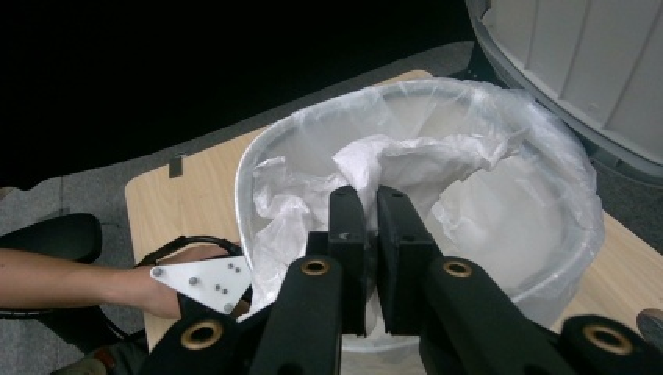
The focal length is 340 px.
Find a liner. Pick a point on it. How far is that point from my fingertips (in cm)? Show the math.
Where the fingertips would meet: pixel (357, 207), depth ≈ 11.2 cm
Liner: pixel (540, 227), depth ≈ 22.3 cm
Forward = object depth - fingertip depth = 22.3 - 11.2 = 11.1 cm
Right of the fingertips ≈ 12.9 cm
Down from the fingertips ≈ 2.0 cm
Straight-line distance = √(forward² + right² + down²) = √(11.1² + 12.9² + 2.0²) = 17.1 cm
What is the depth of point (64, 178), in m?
1.47
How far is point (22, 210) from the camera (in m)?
1.38
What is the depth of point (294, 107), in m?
1.48
